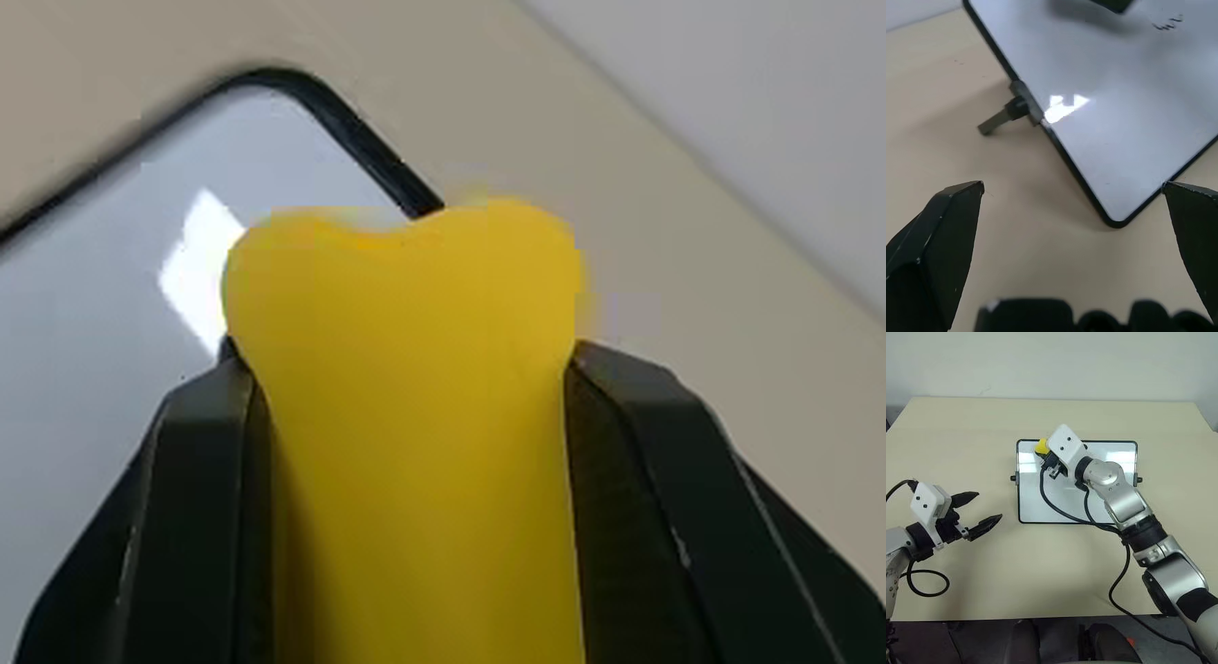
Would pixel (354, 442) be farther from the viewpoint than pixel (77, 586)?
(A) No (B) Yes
(B)
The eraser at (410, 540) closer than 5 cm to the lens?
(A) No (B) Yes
(A)
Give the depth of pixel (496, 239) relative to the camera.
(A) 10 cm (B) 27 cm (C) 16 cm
(A)
